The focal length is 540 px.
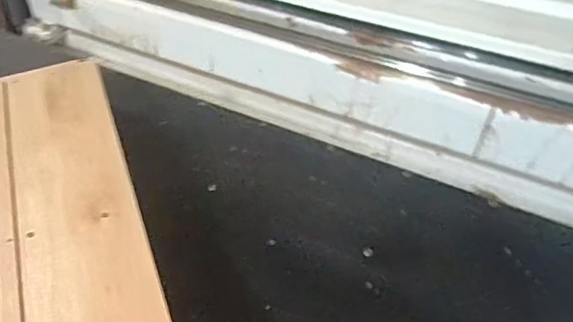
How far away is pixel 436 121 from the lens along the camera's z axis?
1.116m

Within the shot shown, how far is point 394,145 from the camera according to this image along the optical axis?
1.221m

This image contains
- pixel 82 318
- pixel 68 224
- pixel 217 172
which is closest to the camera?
pixel 82 318

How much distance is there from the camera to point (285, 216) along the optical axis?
78.6cm

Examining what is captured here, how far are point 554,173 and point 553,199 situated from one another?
0.070m

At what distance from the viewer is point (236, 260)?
2.406ft

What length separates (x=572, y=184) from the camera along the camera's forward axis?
1101 millimetres

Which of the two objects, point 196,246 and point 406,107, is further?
point 406,107

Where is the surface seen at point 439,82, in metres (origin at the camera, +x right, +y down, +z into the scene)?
(0.273, -0.144, 1.073)

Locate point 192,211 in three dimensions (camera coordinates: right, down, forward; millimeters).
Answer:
(-144, 75, 780)

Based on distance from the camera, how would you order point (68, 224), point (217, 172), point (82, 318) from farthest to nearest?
point (217, 172), point (68, 224), point (82, 318)

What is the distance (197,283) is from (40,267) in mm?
210

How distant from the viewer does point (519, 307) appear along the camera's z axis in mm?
720

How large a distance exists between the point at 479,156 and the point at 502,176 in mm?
65

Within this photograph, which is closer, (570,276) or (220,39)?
(570,276)

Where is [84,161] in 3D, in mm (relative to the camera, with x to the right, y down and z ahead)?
(-277, 0, 694)

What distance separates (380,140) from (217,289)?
2.088 ft

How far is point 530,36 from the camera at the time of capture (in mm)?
931

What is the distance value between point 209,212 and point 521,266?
0.421 metres

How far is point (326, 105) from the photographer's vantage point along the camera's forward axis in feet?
4.027

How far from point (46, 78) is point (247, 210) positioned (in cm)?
38.2

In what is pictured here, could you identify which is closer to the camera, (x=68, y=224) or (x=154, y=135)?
(x=68, y=224)

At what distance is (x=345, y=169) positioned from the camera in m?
0.862
